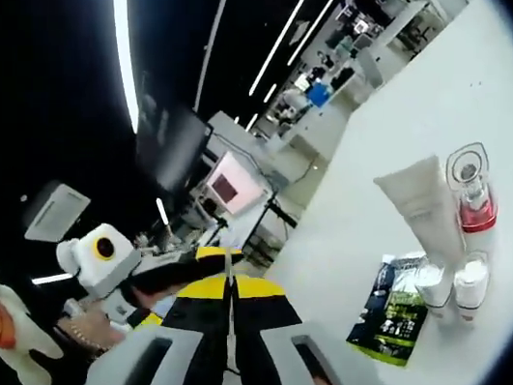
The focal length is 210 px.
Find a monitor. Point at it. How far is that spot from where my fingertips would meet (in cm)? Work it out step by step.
Where the fingertips would meet: at (247, 270), depth ≈ 12.8 cm
Monitor: at (232, 187), depth ≈ 90.5 cm
Ahead = object depth - fingertip depth = 90.5 - 12.8 = 77.7 cm
Right of the fingertips ≈ -0.2 cm
Down from the fingertips ≈ -5.3 cm
Total distance = sqrt(ahead^2 + right^2 + down^2) = sqrt(77.7^2 + (-0.2)^2 + (-5.3)^2) = 77.9 cm
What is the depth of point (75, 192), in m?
2.17
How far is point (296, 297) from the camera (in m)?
0.40
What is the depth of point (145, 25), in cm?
165.7
